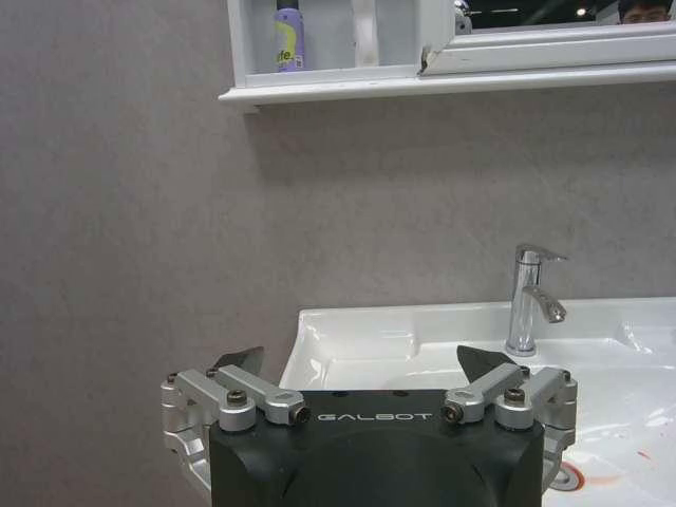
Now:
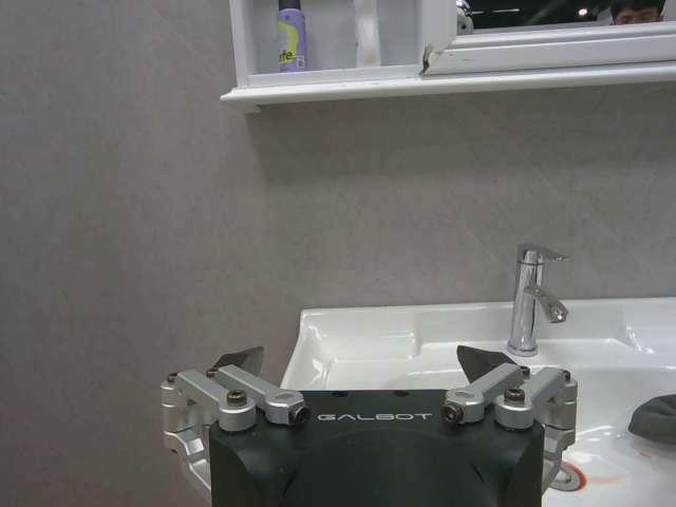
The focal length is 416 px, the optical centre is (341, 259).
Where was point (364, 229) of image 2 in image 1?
[363, 229]
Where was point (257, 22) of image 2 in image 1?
[255, 22]
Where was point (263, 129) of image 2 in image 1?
[261, 129]
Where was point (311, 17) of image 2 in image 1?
[309, 17]
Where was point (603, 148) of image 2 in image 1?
[602, 148]
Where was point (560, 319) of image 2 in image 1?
[558, 319]
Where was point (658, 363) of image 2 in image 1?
[657, 363]
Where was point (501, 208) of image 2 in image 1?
[499, 208]
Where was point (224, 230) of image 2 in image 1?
[222, 231]
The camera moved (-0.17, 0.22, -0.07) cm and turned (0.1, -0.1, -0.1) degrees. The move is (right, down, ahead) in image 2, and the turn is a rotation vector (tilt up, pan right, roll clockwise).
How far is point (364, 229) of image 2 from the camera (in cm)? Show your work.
In image 1: (363, 229)
Lens distortion: small
With the camera's turn undone = (363, 229) rotated by (-0.1, 0.1, 0.1) degrees = (364, 230)
Shift in y = 230 - 229 = 1 px, too small to triangulate
Estimated depth ~ 74.9 cm
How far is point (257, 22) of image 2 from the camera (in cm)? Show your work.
In image 1: (255, 22)
Lens distortion: small
With the camera's turn undone = (255, 22) rotated by (-0.1, 0.1, 0.1) degrees = (256, 23)
Shift in x = 256 - 257 = -1 px, too small to triangulate
Estimated depth ~ 67.4 cm
